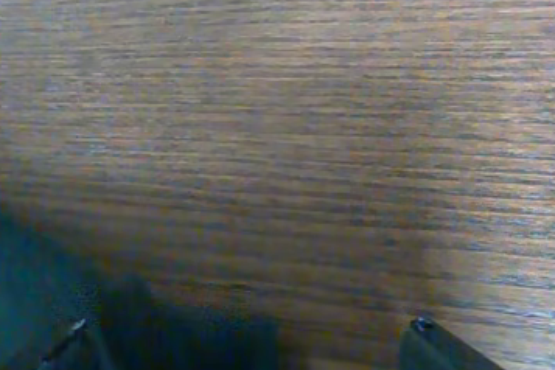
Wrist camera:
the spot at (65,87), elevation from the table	0.000 metres
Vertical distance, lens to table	0.125 metres
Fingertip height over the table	0.030 metres
